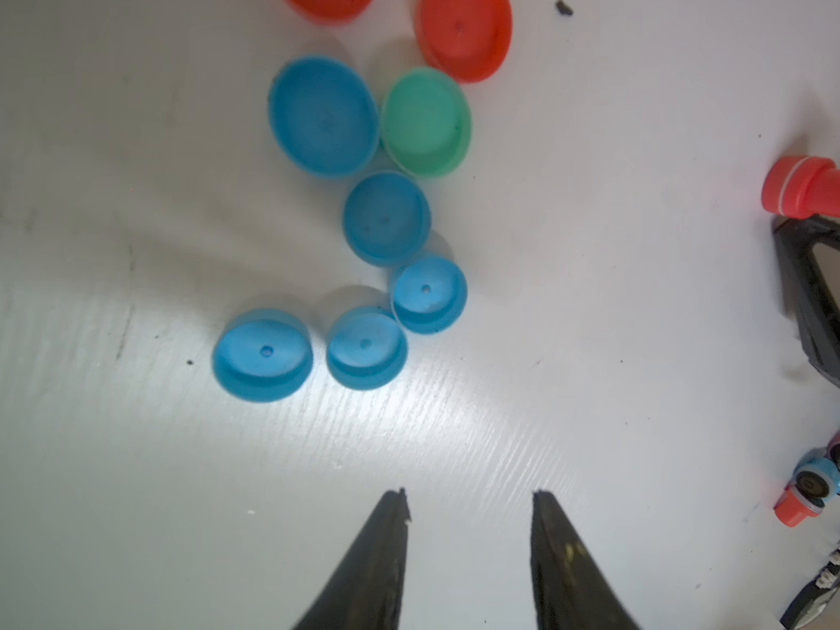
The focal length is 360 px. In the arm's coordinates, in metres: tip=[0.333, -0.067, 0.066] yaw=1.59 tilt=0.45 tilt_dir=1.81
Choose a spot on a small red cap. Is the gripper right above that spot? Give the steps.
Small red cap: at (794, 507)
Spot straight below the gripper: (412, 398)
Error right in the image ≈ 0.346 m
Error up in the image ≈ -0.203 m
Image right, in the arm's axes = (cos(yaw), sin(yaw)) = (cos(1.59), sin(1.59)) = (-0.019, 1.000)
Image up, in the arm's axes = (-sin(yaw), cos(yaw)) = (-1.000, -0.019)
Move = error right × image right + error up × image up = 0.346 × (-0.019, 1.000) + (-0.203) × (-1.000, -0.019) = (0.196, 0.350) m
Target = tip + move = (0.333, -0.067) + (0.196, 0.350) = (0.529, 0.283) m
Length of the move = √(0.196² + 0.350²) = 0.401 m
Lined up (within 0.02 m)? 0.401 ≥ 0.02, so no
